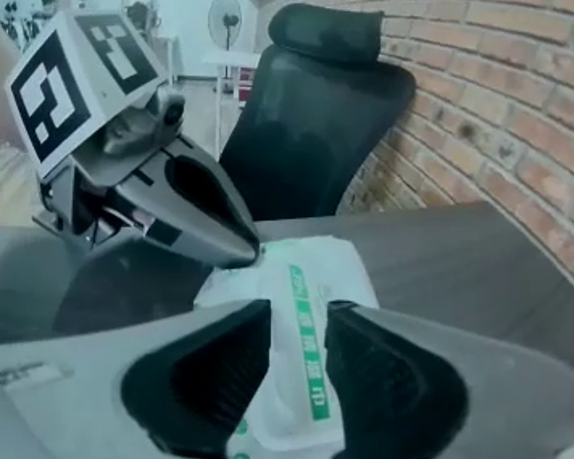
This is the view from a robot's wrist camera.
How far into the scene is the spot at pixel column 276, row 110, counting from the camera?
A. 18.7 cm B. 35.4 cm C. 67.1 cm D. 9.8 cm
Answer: C. 67.1 cm
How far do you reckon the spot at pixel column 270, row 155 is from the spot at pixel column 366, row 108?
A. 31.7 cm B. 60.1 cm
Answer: A. 31.7 cm
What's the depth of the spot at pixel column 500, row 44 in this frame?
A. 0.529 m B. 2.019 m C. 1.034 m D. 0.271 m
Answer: D. 0.271 m
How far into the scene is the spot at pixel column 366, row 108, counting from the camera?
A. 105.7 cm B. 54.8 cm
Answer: B. 54.8 cm
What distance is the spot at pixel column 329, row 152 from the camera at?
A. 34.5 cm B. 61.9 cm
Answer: B. 61.9 cm
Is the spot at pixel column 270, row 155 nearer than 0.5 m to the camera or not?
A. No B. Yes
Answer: A. No
